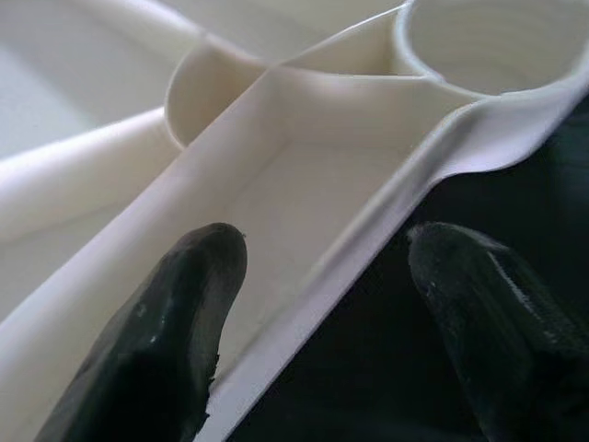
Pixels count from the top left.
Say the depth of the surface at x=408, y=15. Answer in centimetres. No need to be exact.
About 13 centimetres.
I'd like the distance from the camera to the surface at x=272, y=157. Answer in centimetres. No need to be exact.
About 14 centimetres.
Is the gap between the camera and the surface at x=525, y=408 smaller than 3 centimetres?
No.
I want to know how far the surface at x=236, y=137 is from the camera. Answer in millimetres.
About 132 millimetres.
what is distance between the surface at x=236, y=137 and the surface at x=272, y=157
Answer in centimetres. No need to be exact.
About 2 centimetres.
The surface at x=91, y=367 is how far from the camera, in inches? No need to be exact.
About 2 inches.
